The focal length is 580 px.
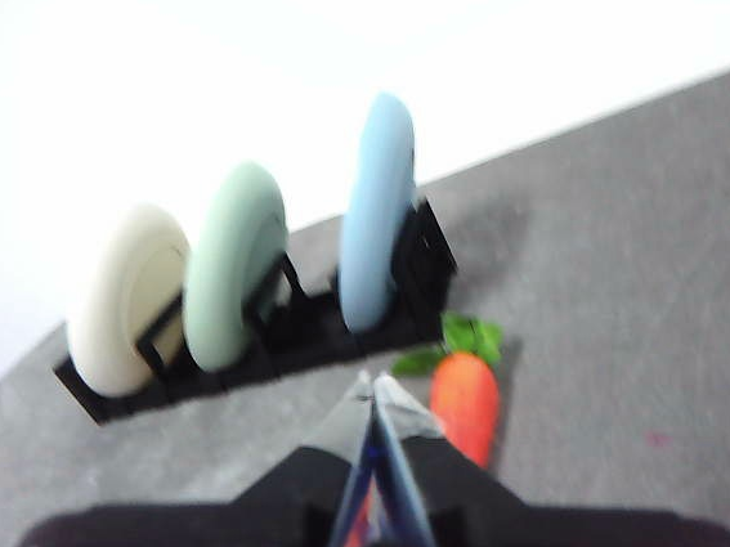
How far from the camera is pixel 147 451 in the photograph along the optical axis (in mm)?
533

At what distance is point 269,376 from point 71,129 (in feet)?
1.958

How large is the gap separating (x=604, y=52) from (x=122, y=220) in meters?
0.568

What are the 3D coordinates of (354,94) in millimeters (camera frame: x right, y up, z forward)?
(-14, 240, 783)

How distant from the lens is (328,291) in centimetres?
60.0

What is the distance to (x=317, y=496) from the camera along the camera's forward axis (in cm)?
8.1

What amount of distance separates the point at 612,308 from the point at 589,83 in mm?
409

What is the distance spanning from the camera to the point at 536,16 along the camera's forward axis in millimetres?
687

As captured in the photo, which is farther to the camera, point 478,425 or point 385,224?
point 385,224

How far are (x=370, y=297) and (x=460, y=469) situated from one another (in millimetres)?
353

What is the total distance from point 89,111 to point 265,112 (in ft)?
0.904

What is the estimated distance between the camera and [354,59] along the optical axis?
2.495 feet

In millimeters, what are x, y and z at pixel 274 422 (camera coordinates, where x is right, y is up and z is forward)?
(-74, -123, 479)

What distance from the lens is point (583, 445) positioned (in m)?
0.320

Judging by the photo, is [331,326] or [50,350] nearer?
[331,326]

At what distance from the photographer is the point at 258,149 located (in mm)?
852

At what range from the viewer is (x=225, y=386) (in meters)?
0.559

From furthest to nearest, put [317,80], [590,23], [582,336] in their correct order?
[317,80], [590,23], [582,336]

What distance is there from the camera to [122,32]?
80.7cm

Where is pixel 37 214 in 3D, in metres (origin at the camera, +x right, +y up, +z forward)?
(-0.544, 0.099, 0.982)

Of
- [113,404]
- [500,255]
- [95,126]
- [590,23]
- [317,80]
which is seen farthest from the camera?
[95,126]

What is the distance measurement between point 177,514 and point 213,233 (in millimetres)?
411

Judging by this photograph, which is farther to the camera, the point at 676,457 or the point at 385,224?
the point at 385,224
